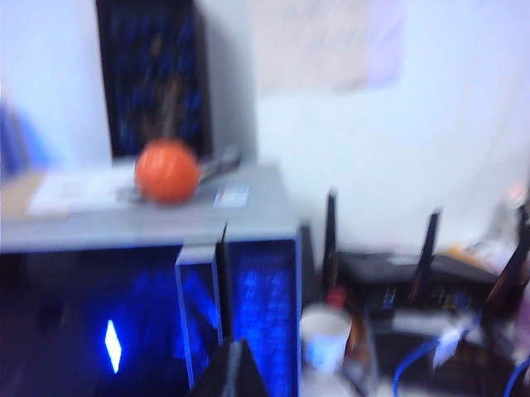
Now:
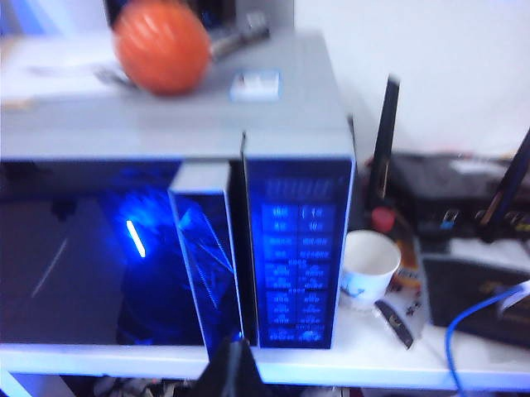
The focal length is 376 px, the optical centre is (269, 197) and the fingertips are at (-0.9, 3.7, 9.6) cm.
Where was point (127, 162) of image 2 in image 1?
[143, 247]
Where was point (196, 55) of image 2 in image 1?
[190, 177]
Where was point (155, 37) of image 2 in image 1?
[164, 167]
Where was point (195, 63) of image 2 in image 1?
[190, 183]
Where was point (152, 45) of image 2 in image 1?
[162, 172]
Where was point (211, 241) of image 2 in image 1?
[203, 301]
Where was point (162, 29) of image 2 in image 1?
[169, 162]
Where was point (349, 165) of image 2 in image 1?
[295, 244]
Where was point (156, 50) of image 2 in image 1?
[164, 175]
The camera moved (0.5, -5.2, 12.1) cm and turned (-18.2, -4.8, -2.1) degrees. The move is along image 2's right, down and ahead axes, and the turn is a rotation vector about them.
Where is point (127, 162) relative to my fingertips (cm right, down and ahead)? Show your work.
Match in image 1: (143, 247)
Lens distortion: small
Without the rotation = (143, 247) rotated by (18.2, 4.8, 2.1) degrees = (177, 123)
Parallax in x = 177 − 127 = 50 px
Pixels from centre = 177 − 269 = -92 px
Depth = (focal length × move right − pixels from centre × move ahead) / parallax = (376 × 0.5 − (-92) × 12.1) / 50 = (188 − (-1113.2)) / 50 = 1301.2 / 50 = 26.0 cm
Right of the camera = (x − centre x) × depth / focal length = (127 − 269) × 26.0 / 376 = -9.8 cm
Down from the camera = (y − centre y) × depth / focal length = (162 − 197) × 26.0 / 376 = -2.4 cm
Offset = (right, down, depth) − fingertips = (-9.8, -2.4, 26.0) − (-0.9, 3.7, 9.6) = (-8.9, -6.1, 16.4) cm
Is that point where the fingertips would close? no
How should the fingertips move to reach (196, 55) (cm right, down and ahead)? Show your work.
Match in image 1: (190, 177)
Lens distortion: small
Without the rotation = (190, 177) rotated by (18.2, 4.8, 2.1) degrees = (221, 49)
Parallax in x = 221 − 196 = 25 px
Pixels from centre = 221 − 269 = -48 px
Depth = (focal length × move right − pixels from centre × move ahead) / parallax = (376 × 0.5 − (-48) × 12.1) / 25 = (188 − (-580.8)) / 25 = 768.8 / 25 = 30.8 cm
Right of the camera = (x − centre x) × depth / focal length = (196 − 269) × 30.8 / 376 = -6.0 cm
Down from the camera = (y − centre y) × depth / focal length = (55 − 197) × 30.8 / 376 = -11.6 cm
Offset = (right, down, depth) − fingertips = (-6.0, -11.6, 30.8) − (-0.9, 3.7, 9.6) = (-5.1, -15.3, 21.2) cm
Is that point where the fingertips would close? no
